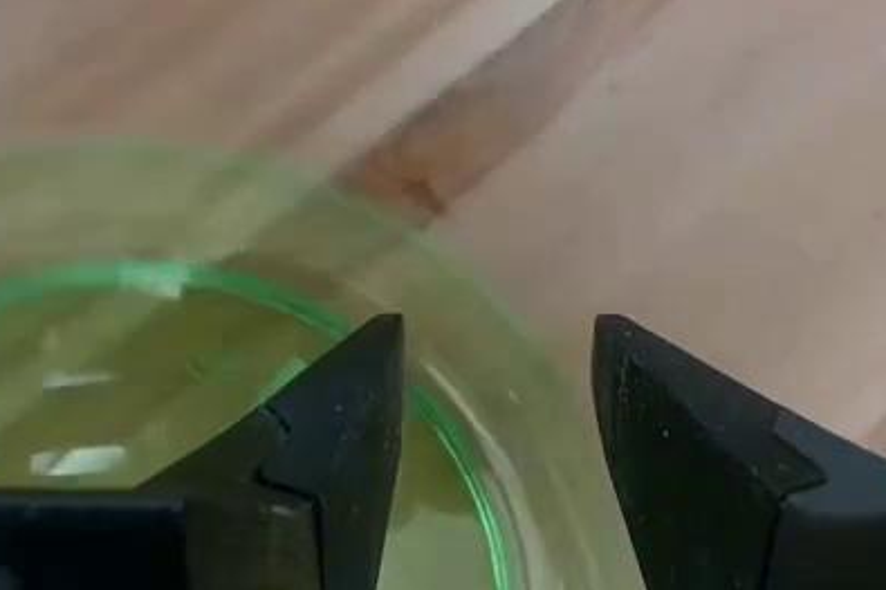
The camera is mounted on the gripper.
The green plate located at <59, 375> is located 0.069 metres from the end effector's fingertips.
